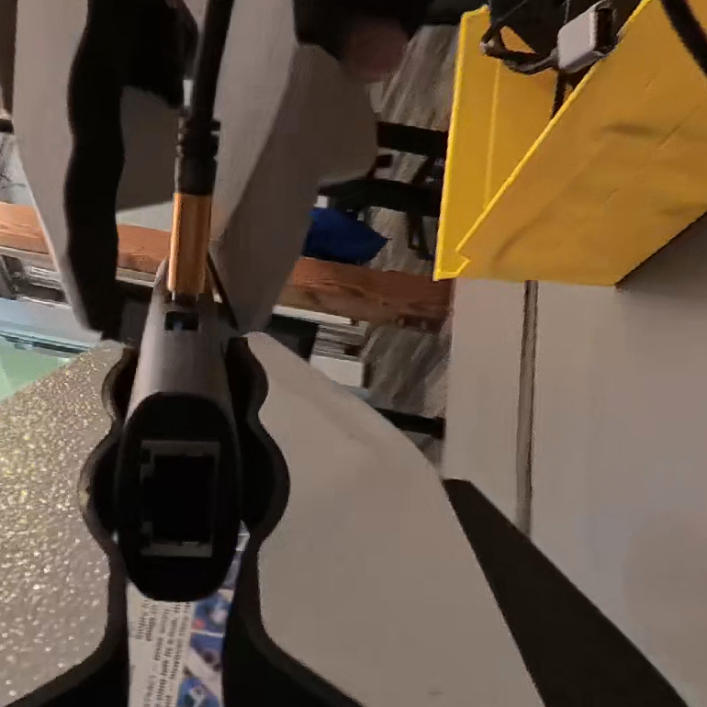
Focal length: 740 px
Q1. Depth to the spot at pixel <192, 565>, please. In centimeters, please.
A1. 8.9

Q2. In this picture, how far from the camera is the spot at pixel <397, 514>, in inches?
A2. 3.6

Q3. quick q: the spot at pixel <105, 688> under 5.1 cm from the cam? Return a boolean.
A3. false

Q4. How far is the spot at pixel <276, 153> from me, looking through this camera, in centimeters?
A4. 14.4

